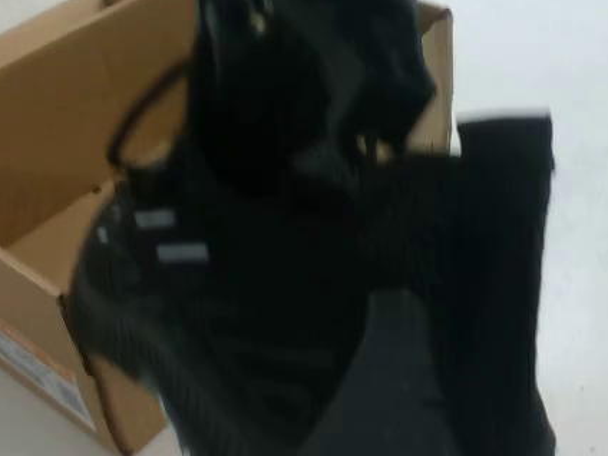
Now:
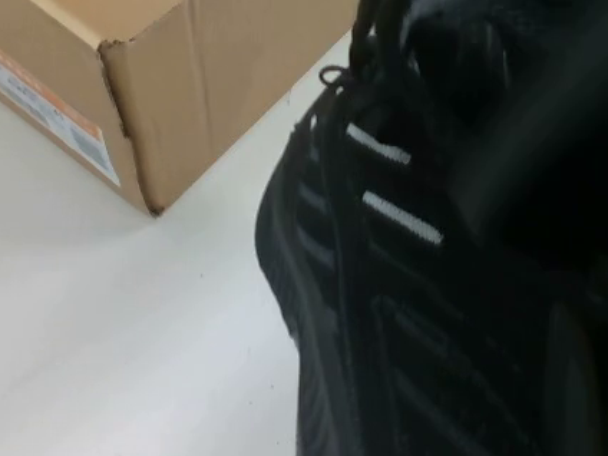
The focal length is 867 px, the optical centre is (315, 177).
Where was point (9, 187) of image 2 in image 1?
[12, 444]
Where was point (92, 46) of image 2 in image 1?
[55, 296]
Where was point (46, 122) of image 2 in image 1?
[43, 384]
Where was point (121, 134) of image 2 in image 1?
[85, 372]
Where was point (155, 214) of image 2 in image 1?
out of view
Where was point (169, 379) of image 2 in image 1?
out of view
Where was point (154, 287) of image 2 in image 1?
out of view
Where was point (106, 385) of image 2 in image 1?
out of view
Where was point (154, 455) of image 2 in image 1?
out of view
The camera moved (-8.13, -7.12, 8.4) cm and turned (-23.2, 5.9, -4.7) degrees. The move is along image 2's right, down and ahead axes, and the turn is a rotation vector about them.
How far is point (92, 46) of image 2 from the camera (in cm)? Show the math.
Same point in image 1: (55, 296)
Lens distortion: small
With the camera's turn undone = (55, 296) rotated by (23.2, -5.9, 4.7) degrees = (-52, -92)
Disparity in x = -52 - 92 = -144 px
Pixels from centre = -52 - 315 = -367 px
Depth = (focal length · move right - pixels from centre · move ahead) / disparity = (867 · (-8.13) - (-367) · 8.4) / (-144) = (-7048.71 - (-3082.8)) / (-144) = -3965.91 / (-144) = 27.5 cm
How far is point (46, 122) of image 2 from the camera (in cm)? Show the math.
Same point in image 1: (43, 384)
Lens distortion: small
With the camera's turn undone = (43, 384) rotated by (23.2, -5.9, 4.7) degrees = (-59, 1)
Disparity in y = 1 - 122 = -121 px
Pixels from centre = 1 - 177 = -176 px
Depth = (focal length · move down - pixels from centre · move ahead) / disparity = (867 · (-7.12) - (-176) · 8.4) / (-121) = (-6173.04 - (-1478.4)) / (-121) = -4694.64 / (-121) = 38.8 cm
